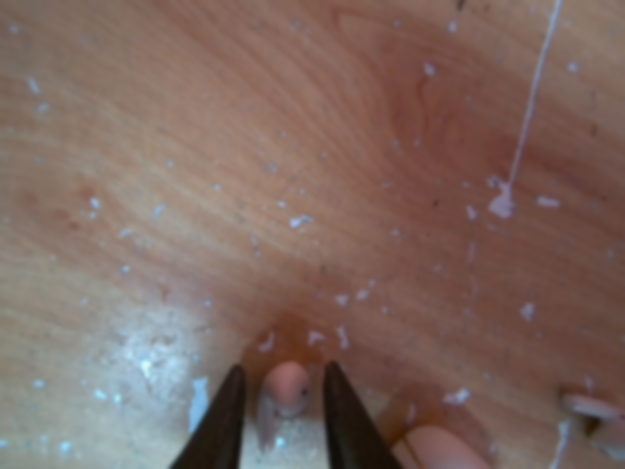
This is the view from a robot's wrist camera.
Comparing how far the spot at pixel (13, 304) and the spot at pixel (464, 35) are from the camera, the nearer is the spot at pixel (13, 304).
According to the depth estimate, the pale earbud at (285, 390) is 9.3 cm from the camera.
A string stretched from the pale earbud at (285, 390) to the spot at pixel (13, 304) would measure 9.9 cm.
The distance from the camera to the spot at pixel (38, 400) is 8.5 cm.
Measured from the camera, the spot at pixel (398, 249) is 10.8 cm away.
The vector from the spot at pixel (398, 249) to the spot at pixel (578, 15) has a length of 12.0 cm.
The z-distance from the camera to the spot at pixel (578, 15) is 12.0 cm.
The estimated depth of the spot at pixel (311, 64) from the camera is 9.8 cm.
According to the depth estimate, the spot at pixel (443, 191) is 11.1 cm from the camera.
